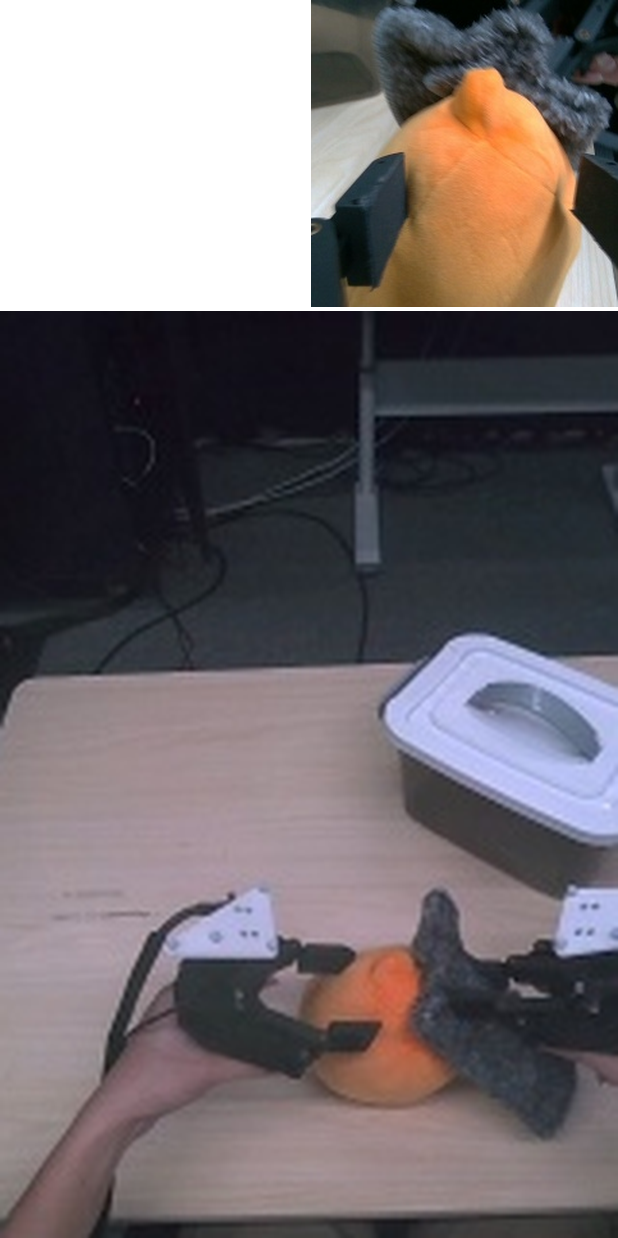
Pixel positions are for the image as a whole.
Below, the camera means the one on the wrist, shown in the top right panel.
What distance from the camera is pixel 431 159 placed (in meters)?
0.092

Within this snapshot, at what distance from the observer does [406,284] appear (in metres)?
0.086

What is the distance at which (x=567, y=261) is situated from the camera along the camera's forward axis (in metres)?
0.099

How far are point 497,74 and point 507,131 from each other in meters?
0.024

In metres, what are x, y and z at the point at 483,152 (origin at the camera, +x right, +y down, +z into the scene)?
(0.006, 0.000, 0.092)

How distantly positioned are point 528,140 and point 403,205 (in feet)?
0.175

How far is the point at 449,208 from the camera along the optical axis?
0.281ft

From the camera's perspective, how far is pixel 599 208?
8.8 centimetres

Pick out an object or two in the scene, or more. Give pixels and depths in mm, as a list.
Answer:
- toy (484, 206): 85 mm

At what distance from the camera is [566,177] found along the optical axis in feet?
0.336

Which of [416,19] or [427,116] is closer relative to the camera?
[427,116]

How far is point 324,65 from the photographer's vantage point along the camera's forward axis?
34.6 centimetres

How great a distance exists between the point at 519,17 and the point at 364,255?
111 mm

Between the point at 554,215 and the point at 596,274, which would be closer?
the point at 554,215

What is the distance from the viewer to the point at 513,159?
0.312 ft

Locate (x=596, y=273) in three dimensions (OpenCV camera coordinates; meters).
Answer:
(0.100, 0.090, 0.208)

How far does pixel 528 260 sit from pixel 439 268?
29mm

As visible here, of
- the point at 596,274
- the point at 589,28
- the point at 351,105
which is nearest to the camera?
the point at 589,28
